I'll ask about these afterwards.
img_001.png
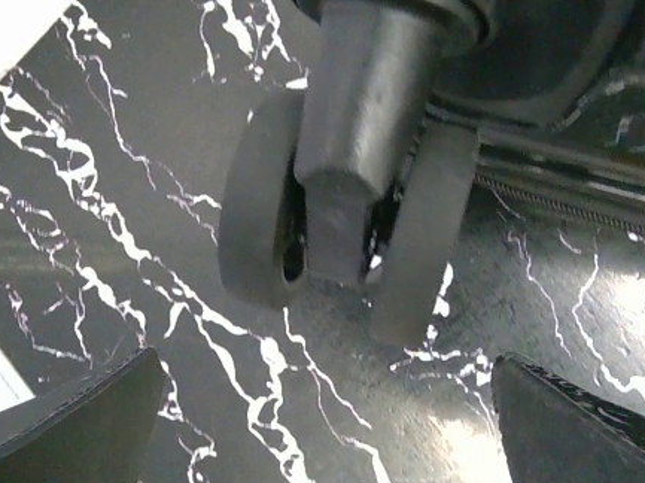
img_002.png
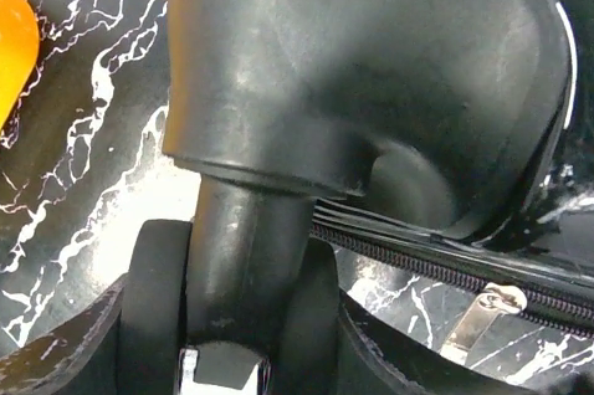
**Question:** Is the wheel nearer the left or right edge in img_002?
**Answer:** left

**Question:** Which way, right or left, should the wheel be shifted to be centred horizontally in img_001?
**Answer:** left

